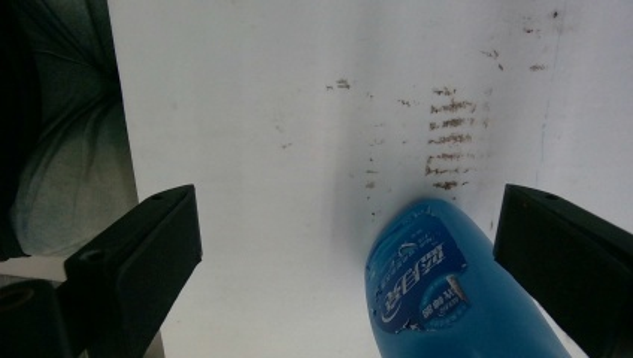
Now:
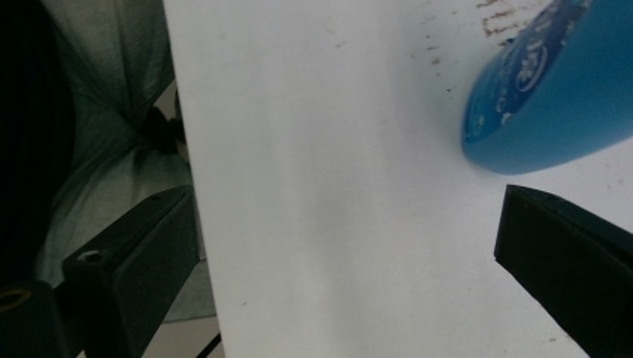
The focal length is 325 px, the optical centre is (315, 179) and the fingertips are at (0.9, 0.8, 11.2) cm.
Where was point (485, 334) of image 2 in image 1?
out of view
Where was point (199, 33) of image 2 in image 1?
[150, 95]
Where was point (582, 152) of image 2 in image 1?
out of view
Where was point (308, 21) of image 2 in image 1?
[260, 112]
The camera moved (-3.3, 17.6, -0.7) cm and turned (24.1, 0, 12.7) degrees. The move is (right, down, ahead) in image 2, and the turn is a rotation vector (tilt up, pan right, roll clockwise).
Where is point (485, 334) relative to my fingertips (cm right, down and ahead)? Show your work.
Same point in image 1: out of view, so can't triangulate
Estimated depth ≈ 20.5 cm
Right of the camera ≈ 10.9 cm
Down from the camera ≈ 9.9 cm
Offset = (right, down, depth) − fingertips = (10.9, 9.9, 20.5) − (0.9, 0.8, 11.2) = (10.0, 9.1, 9.3) cm
If I closed now, would that point be between the fingertips? no
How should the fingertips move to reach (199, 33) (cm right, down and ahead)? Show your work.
Same point in image 1: (150, 95)
Lens distortion: small
With the camera's turn undone = (150, 95) rotated by (-24.1, 0, -12.7) degrees = (150, 272)
Disparity in y = 272 − 33 = 239 px
Pixels from centre = 272 − 179 = 93 px
Depth = (focal length × move down − pixels from centre × move ahead) / disparity = (325 × 17.6 − 93 × (-0.7)) / 239 = (5720 − (-65.1)) / 239 = 5785.1 / 239 = 24.2 cm
Right of the camera = (x − centre x) × depth / focal length = (199 − 315) × 24.2 / 325 = -8.6 cm
Down from the camera = (y − centre y) × depth / focal length = (33 − 179) × 24.2 / 325 = -10.9 cm
Offset = (right, down, depth) − fingertips = (-8.6, -10.9, 24.2) − (0.9, 0.8, 11.2) = (-9.5, -11.7, 13.0) cm
If I closed now, would that point be between the fingertips? no
